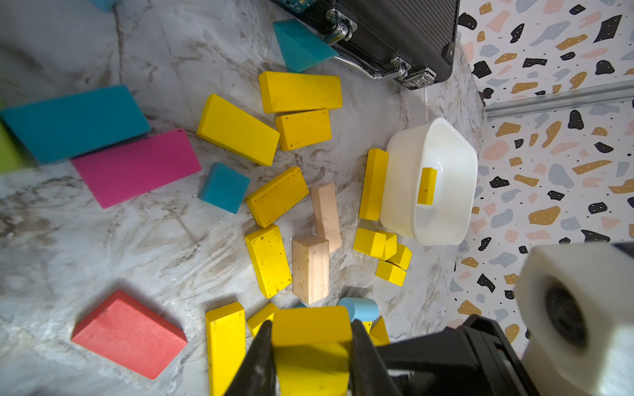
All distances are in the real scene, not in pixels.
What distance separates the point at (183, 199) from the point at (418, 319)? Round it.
Looks like 53cm.
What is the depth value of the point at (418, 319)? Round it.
Somewhere near 50cm.
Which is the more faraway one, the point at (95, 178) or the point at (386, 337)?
The point at (386, 337) sits farther back.
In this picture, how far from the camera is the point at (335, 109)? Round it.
26cm, roughly.
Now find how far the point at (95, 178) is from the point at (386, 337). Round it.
approx 39cm
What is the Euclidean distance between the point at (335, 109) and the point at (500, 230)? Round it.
It's about 64cm.
